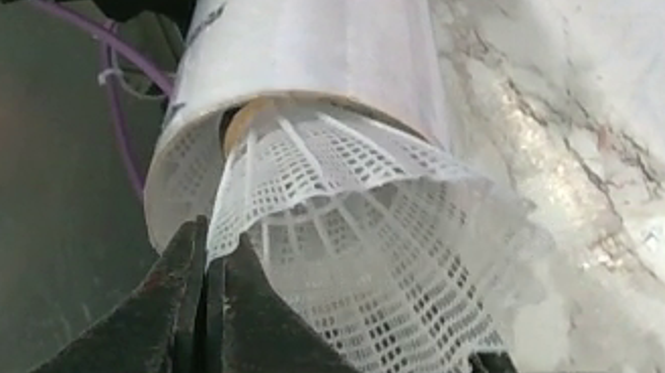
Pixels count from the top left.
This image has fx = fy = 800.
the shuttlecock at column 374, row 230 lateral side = Right
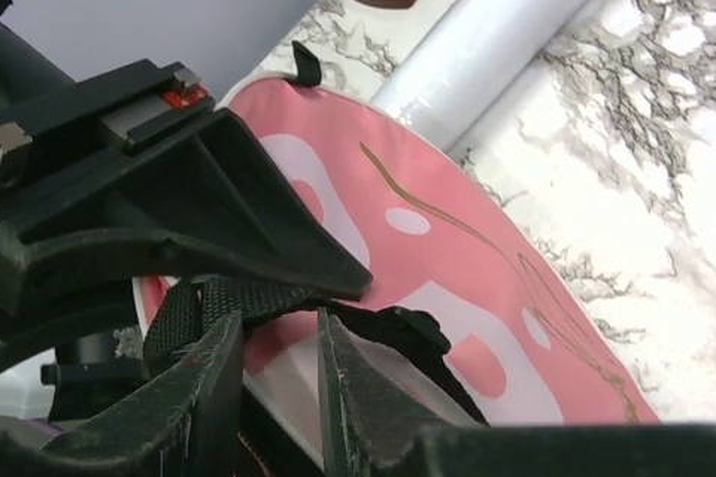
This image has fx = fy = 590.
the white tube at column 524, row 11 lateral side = Right
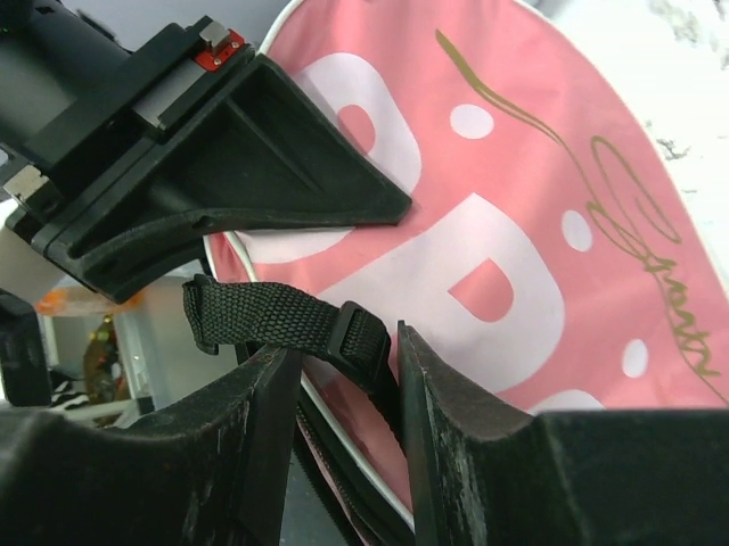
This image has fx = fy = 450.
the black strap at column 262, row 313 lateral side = Left
